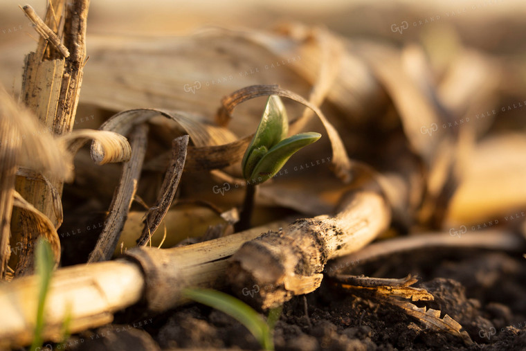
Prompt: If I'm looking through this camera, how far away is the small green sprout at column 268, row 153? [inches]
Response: Approximately 7.4 in.

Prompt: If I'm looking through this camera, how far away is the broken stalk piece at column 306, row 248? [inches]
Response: Approximately 7.1 in.

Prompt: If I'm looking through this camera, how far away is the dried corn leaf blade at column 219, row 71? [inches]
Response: Approximately 10.8 in.

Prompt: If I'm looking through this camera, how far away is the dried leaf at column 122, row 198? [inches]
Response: Approximately 7.8 in.

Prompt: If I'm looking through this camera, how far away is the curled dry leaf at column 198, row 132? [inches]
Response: Approximately 8.4 in.

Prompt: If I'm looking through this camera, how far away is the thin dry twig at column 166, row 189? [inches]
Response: Approximately 7.6 in.

